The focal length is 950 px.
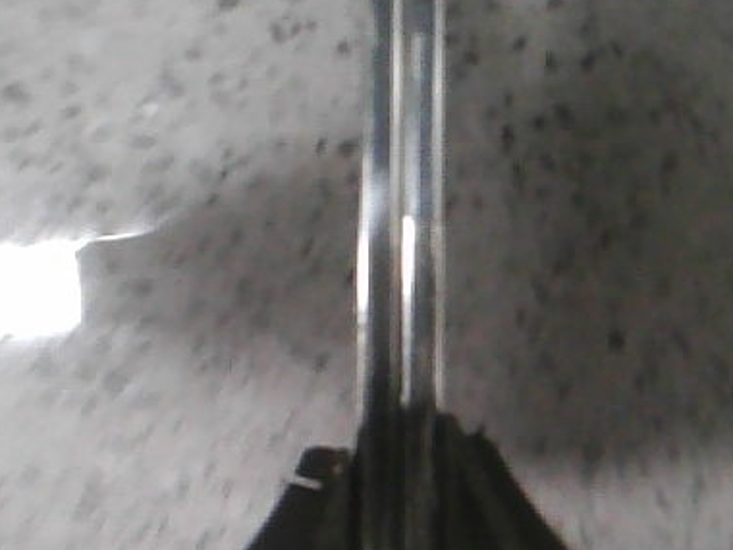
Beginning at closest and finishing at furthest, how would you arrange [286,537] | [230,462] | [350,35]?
[286,537] → [350,35] → [230,462]

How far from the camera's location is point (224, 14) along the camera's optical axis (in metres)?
0.12

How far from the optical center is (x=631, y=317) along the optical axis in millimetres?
137

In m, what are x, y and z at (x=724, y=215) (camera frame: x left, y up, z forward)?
(-0.050, 0.008, 0.132)

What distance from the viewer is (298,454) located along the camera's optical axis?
0.14 meters

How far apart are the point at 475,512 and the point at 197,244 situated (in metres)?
0.06

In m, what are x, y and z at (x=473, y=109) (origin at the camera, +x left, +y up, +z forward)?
(-0.015, 0.023, 0.128)

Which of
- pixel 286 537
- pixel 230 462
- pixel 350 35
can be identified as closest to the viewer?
pixel 286 537

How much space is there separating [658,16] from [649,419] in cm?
5.8

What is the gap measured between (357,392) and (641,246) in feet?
0.15

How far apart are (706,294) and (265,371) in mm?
65

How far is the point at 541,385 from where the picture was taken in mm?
141

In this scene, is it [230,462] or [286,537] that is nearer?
[286,537]

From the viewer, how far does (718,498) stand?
0.479 feet

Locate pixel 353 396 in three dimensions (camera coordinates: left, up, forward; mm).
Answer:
(2, -18, 142)

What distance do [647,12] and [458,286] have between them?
0.04 m

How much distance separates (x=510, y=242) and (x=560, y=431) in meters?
0.03

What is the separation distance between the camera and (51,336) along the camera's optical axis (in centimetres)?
14.0

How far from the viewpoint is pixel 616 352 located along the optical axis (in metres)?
0.14

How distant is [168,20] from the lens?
0.13m

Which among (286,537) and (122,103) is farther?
(122,103)

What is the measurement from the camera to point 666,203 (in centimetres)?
13.2
